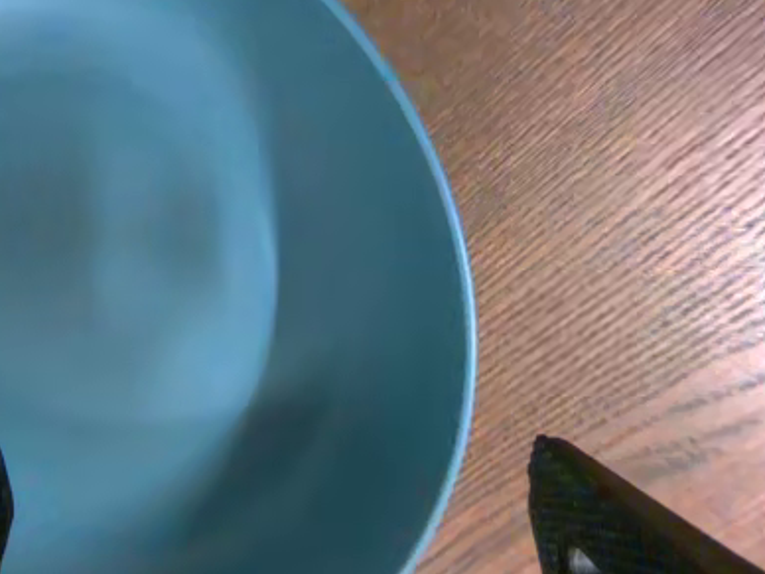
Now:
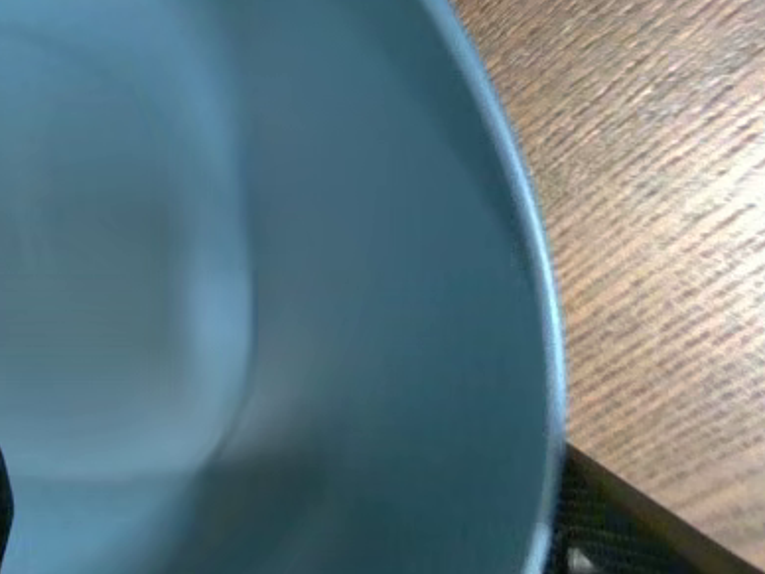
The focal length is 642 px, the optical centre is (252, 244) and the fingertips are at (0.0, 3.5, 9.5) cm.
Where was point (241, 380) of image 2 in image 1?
[269, 335]
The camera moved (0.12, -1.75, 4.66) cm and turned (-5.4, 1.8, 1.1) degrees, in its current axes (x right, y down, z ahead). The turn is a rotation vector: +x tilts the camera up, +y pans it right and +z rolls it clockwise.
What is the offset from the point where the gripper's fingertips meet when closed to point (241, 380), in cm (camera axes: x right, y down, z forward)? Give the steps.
In image 1: (269, 335)
Lens distortion: small
Corrected for the turn = (269, 335) rotated by (5.4, -1.8, -1.1) degrees = (250, 274)
Parallax in y = 274 - 380 = -106 px
Pixels from centre = 274 - 244 = 30 px
Depth = (focal length · move down - pixels from centre · move ahead) / parallax = (642 · (-1.75) - 30 · 4.66) / (-106) = (-1123.5 - 139.8) / (-106) = -1263.3 / (-106) = 11.9 cm
Right of the camera = (x - centre x) · depth / focal length = (241 - 252) · 11.9 / 642 = -0.2 cm
Down from the camera = (y - centre y) · depth / focal length = (380 - 244) · 11.9 / 642 = 2.5 cm
From the fingertips = (right, down, depth) - fingertips = (-0.2, 2.5, 11.9) - (0.0, 3.5, 9.5) = (-0.2, -1.0, 2.4) cm
Between the fingers? no
